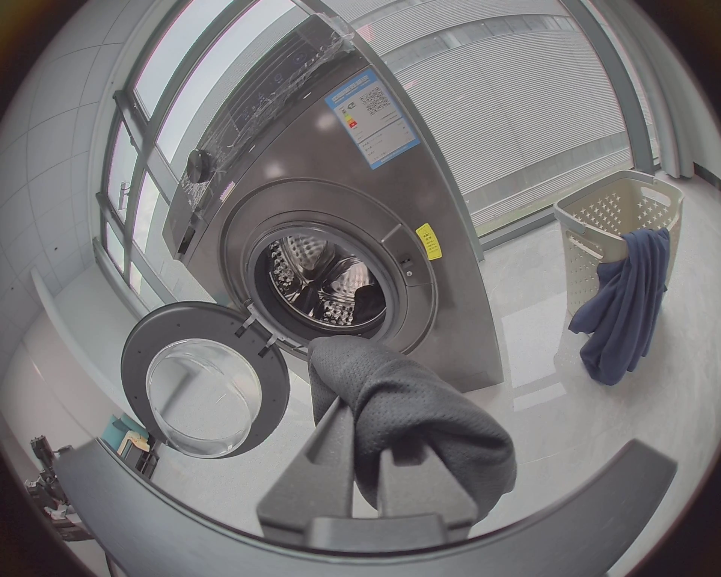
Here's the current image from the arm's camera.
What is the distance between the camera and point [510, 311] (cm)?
59 centimetres.

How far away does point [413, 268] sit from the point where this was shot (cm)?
Approximately 29 centimetres.

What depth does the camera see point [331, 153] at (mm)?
Around 215 millimetres.

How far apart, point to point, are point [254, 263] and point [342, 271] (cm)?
Somewhere around 36 centimetres.

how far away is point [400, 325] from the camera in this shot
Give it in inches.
Roughly 15 inches from the viewpoint.

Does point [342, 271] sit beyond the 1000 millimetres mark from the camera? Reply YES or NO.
NO

